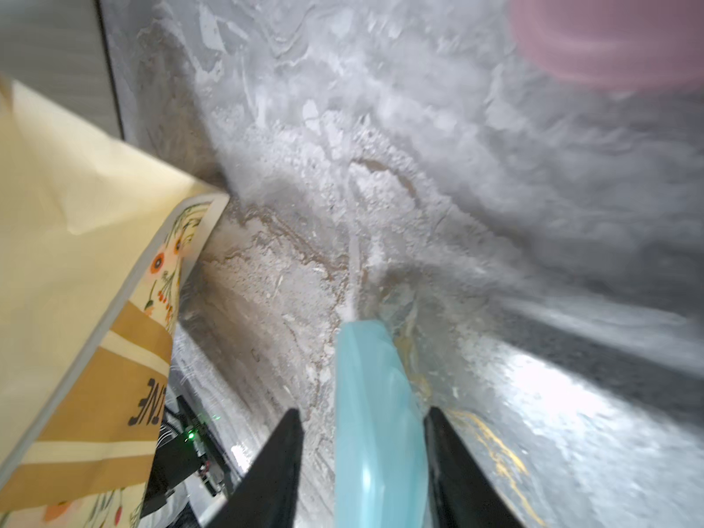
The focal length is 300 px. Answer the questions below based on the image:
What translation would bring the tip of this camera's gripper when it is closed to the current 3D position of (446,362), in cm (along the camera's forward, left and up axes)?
(2.6, -3.4, 1.1)

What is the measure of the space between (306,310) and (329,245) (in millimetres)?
52

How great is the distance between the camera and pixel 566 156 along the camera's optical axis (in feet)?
0.249

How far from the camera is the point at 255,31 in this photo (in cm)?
15.4

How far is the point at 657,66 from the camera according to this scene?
0.199 ft

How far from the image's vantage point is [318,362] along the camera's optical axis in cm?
19.6

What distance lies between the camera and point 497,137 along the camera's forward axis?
86mm

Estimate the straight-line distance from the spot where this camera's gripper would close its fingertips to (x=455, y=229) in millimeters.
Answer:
69

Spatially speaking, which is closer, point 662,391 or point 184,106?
point 662,391

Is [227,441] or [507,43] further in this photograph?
[227,441]

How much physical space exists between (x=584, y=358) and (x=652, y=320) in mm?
20

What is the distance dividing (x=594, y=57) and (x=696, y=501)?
110 millimetres

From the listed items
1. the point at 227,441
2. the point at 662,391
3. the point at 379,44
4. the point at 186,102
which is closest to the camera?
the point at 662,391

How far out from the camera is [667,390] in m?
0.073

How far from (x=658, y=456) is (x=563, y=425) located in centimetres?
2.2

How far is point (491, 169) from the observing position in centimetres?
9.0

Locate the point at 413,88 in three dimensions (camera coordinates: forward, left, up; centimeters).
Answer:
(10.1, -2.2, 5.7)

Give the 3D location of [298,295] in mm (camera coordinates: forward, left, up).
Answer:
(192, 34, -19)

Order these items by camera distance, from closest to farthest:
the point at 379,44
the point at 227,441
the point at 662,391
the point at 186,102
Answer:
the point at 662,391, the point at 379,44, the point at 186,102, the point at 227,441

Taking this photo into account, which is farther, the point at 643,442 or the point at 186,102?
the point at 186,102

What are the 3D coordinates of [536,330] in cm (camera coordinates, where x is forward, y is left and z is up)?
(9.3, -6.0, -2.0)

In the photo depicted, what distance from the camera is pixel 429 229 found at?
111 millimetres

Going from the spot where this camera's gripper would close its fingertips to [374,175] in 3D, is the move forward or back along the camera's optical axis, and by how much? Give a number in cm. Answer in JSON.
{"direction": "forward", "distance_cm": 2.7}

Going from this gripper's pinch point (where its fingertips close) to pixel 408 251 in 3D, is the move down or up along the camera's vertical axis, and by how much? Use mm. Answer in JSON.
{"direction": "up", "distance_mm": 54}

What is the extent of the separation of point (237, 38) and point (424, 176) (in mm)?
138

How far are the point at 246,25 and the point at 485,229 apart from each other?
0.159 metres

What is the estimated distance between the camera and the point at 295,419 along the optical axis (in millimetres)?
92
